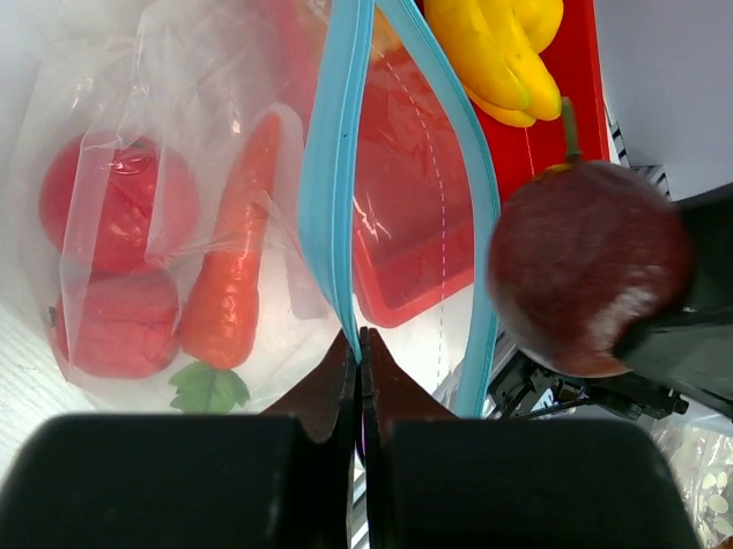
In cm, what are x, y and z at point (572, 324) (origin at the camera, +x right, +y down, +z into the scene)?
(5.5, 1.3, 12.0)

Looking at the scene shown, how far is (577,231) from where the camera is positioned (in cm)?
12.1

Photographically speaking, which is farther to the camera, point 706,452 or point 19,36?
point 706,452

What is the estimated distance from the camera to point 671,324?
0.110 metres

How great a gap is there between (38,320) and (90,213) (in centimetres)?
7.6

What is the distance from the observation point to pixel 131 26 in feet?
0.905

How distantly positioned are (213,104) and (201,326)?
0.490 ft

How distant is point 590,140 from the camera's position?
0.419 meters

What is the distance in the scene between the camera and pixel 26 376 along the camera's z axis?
27.0 centimetres

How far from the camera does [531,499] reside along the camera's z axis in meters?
0.029

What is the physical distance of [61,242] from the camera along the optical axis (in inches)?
10.17

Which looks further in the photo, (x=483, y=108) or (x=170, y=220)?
(x=483, y=108)

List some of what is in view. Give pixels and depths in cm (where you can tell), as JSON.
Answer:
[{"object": "zipper", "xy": [334, 171]}, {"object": "zip-top bag", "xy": [135, 136], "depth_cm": 27.4}]

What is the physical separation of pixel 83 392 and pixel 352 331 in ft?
0.802

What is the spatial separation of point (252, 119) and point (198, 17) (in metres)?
0.071

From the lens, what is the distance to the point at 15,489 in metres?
0.030

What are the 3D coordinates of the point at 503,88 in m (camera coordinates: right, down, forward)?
(0.111, -0.151, 0.365)
